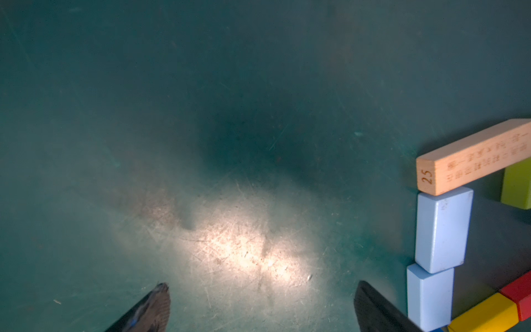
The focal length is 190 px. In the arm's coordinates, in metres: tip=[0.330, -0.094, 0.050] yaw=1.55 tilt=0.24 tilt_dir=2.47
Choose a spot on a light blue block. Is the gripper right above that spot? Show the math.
Light blue block: pixel (443, 211)
Where the gripper would land: (256, 235)
Gap right in the picture ≈ 0.130 m
Gap up in the picture ≈ 0.015 m
Picture right, in the arm's axes = (cos(yaw), sin(yaw)) = (cos(1.55), sin(1.55)) = (0.021, 1.000)
Picture up, in the arm's axes = (-sin(yaw), cos(yaw)) = (-1.000, 0.021)
Move = gap right * picture right + gap up * picture up = 0.130 * (0.021, 1.000) + 0.015 * (-1.000, 0.021) = (-0.012, 0.130) m
Target = tip + move = (0.330, -0.094) + (-0.012, 0.130) = (0.318, 0.036) m
Length of the move = sqrt((-0.012)^2 + 0.130^2) = 0.131 m
Lined up (within 0.02 m)? 0.131 >= 0.02, so no
